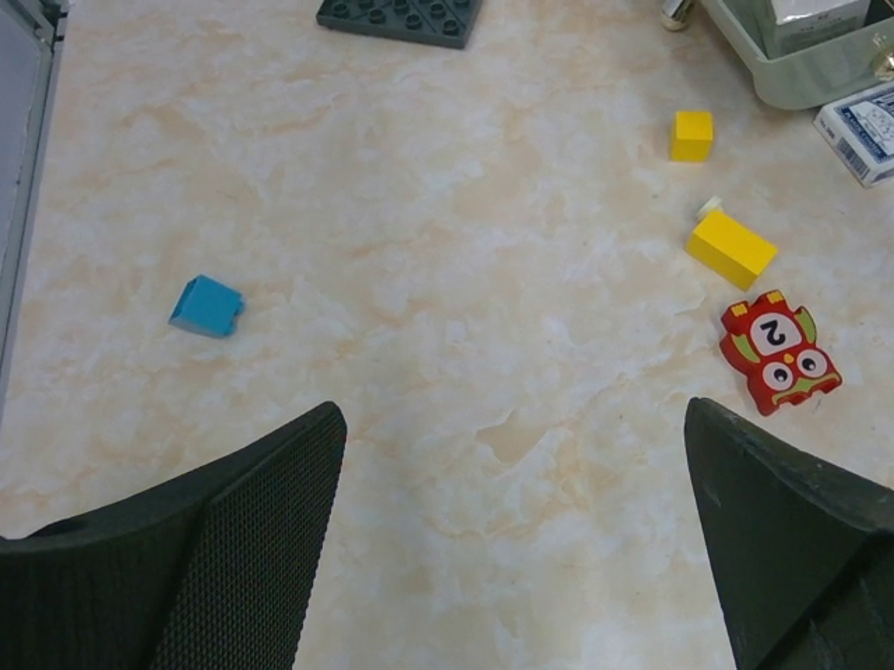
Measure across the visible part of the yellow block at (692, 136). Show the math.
Actual size ≈ 3.3 cm
Opposite edges: (692, 112), (692, 161)
Size in pixels = 161 − 112 = 49 px
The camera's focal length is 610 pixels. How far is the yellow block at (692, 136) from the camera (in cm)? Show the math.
Depth = focal length × actual size / size in pixels = 610 × 3.3 / 49 = 41.1 cm
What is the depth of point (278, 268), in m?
0.422
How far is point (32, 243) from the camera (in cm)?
43.9
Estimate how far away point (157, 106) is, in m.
0.485
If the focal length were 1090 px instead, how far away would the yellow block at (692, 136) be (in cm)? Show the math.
Depth = focal length × actual size / size in pixels = 1090 × 3.3 / 49 = 73.4 cm
